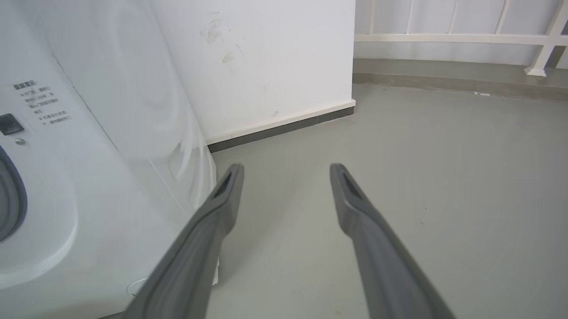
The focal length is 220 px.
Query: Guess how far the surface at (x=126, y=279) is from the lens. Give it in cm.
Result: Approximately 41.0cm.
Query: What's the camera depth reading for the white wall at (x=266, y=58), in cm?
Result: Approximately 81.5cm.
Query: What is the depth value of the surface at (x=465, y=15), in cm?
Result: Approximately 109.8cm.
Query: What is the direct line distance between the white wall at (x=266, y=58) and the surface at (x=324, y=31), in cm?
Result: Approximately 23.5cm.
